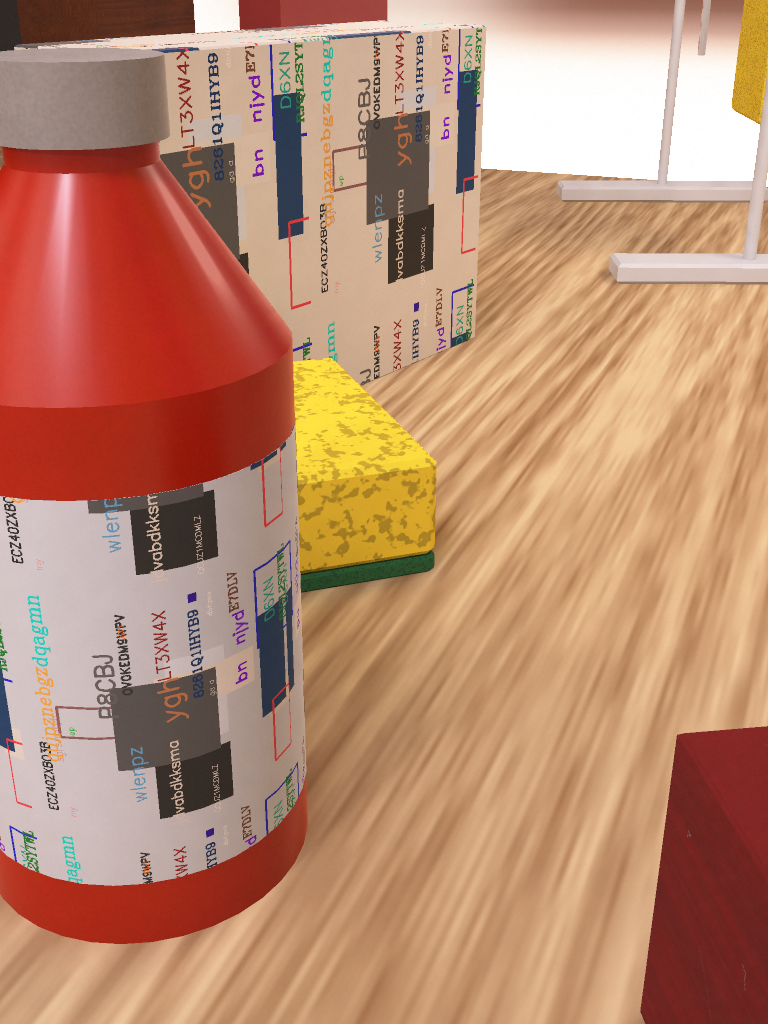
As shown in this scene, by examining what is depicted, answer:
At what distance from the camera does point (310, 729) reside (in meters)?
0.296

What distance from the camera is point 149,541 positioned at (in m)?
0.197

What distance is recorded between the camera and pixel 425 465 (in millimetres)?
355

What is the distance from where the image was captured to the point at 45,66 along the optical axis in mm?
181

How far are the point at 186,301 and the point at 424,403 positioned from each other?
1.050 ft

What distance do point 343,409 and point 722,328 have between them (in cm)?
29.6

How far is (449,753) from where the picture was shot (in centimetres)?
28.7

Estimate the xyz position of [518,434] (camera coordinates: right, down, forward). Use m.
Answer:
(0.054, -0.031, 0.477)

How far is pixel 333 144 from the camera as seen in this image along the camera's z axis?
0.471 m

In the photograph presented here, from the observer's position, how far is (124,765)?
0.701 ft

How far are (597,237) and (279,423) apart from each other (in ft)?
2.107

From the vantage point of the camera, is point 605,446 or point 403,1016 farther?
point 605,446

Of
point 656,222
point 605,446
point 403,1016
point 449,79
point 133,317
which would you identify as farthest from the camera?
point 656,222

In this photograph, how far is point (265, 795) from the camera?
0.769 ft

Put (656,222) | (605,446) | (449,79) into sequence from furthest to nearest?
(656,222) > (449,79) > (605,446)

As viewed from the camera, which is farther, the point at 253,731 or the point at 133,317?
the point at 253,731

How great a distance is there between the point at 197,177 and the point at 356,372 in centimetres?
13.1

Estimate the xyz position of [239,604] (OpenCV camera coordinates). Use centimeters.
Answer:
(-2.6, 1.7, 21.2)

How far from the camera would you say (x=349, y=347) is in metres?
0.515

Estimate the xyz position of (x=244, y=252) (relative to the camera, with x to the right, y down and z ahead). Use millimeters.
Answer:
(-53, -98, 447)

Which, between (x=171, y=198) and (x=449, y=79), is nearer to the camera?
(x=171, y=198)

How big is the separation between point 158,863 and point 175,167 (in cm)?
26.4

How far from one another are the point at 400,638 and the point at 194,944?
0.400ft
